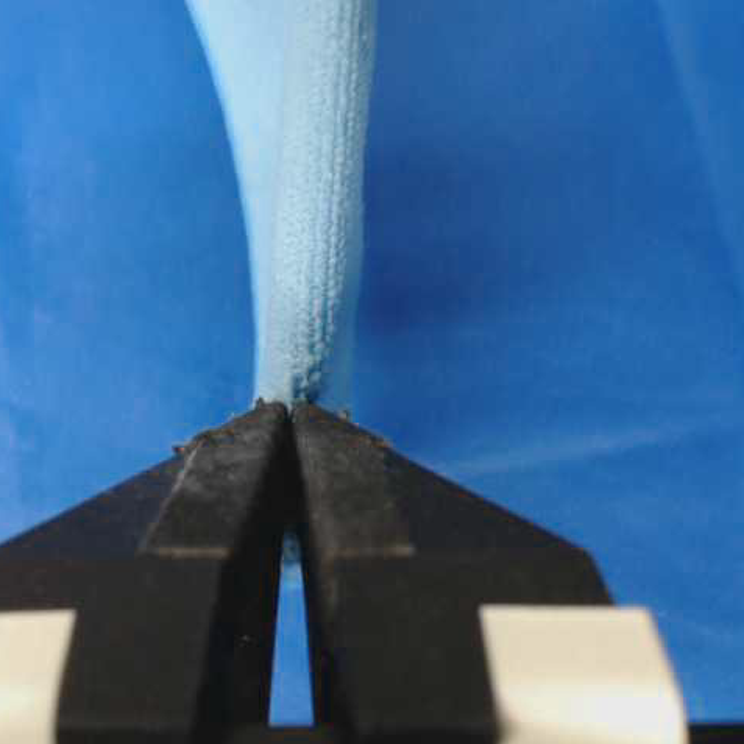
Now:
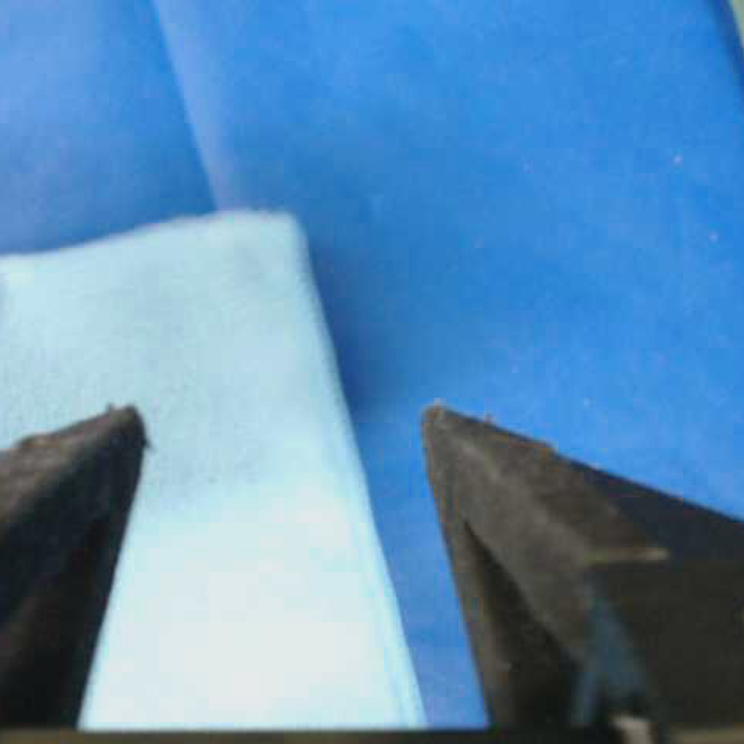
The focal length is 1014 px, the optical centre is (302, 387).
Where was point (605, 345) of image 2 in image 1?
out of view
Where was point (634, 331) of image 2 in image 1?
out of view
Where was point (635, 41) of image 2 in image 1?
out of view
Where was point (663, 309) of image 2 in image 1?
out of view
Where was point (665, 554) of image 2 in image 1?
on the gripper
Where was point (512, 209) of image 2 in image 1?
out of view
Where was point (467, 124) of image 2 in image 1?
out of view
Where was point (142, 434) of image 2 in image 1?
on the gripper
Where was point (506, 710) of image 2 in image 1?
on the gripper
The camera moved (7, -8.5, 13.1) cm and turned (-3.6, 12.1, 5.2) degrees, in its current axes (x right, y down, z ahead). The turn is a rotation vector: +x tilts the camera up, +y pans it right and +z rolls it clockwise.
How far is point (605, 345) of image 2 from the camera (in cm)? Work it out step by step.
Same point in image 1: out of view, so can't triangulate
Estimated depth ≈ 27.0 cm
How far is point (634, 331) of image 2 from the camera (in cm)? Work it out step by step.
Same point in image 1: out of view, so can't triangulate
Estimated depth ≈ 27.2 cm
